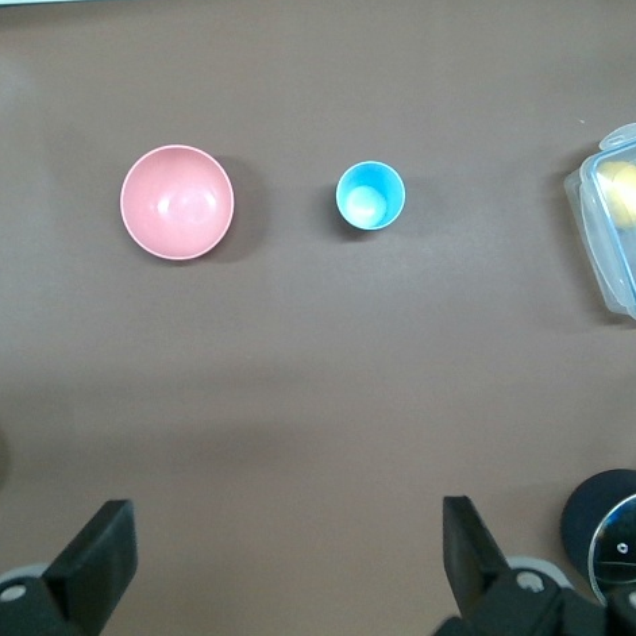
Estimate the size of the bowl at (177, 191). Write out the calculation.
Actual span ≈ 13.8 cm
Opposite edges: (176, 145), (176, 259)
Span in the image = 259 - 145 = 114 px
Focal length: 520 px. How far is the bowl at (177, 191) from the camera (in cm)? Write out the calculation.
Depth = focal length * actual span / span in the image = 520 * 13.8 / 114 = 62.9 cm
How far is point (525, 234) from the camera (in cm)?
66.7
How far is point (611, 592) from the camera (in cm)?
60.7
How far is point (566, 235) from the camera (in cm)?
66.6
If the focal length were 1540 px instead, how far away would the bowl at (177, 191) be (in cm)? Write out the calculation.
Depth = focal length * actual span / span in the image = 1540 * 13.8 / 114 = 186.4 cm
